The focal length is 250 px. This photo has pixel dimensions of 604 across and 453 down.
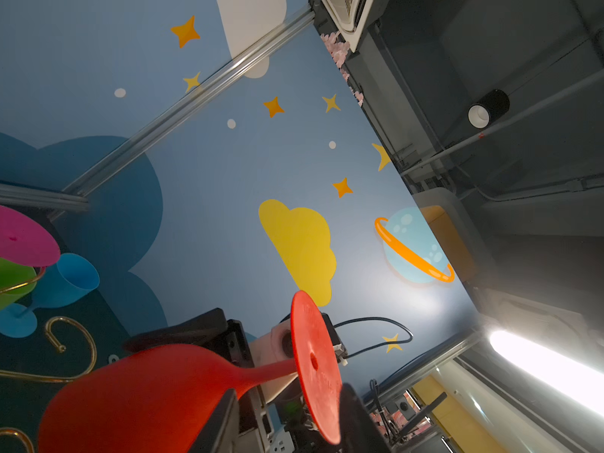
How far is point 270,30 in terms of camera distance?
0.735 metres

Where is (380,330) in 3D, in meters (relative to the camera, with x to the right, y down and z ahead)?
(0.250, 0.316, 0.807)

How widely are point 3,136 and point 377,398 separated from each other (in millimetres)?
1087

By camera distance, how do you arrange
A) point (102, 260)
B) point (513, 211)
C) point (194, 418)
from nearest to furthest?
point (194, 418) < point (102, 260) < point (513, 211)

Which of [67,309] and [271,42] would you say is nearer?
[67,309]

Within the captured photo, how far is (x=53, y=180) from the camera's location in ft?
2.171

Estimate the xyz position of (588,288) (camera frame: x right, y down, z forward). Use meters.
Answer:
(2.396, 0.486, 2.241)

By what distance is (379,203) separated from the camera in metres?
0.807

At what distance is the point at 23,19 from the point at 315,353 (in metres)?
0.582

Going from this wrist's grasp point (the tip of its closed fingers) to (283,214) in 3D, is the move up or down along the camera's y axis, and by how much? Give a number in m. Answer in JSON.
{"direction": "up", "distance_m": 0.089}

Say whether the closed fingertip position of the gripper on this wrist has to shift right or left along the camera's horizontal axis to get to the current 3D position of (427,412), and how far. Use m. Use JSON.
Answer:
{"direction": "right", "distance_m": 0.331}

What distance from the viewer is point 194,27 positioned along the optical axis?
0.573 m

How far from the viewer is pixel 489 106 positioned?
1790mm

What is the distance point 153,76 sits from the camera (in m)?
0.603

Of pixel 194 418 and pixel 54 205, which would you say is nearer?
pixel 194 418

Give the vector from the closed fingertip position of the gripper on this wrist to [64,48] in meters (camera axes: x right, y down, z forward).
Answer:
(-0.396, -0.339, 0.350)

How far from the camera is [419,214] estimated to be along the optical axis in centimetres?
81.8

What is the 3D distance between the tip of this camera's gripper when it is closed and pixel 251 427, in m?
0.136

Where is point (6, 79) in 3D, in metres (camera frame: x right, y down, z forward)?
(-0.485, -0.225, 0.415)

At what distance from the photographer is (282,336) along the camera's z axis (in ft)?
0.690

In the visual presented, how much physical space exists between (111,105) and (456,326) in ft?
3.683

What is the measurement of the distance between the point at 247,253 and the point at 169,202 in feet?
0.900

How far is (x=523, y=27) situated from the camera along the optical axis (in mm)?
2238

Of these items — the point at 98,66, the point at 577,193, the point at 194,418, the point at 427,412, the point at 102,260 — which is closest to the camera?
the point at 194,418

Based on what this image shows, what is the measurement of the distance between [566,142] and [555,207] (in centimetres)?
69.4

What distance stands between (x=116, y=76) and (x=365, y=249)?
73.7cm

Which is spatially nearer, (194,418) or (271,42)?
(194,418)
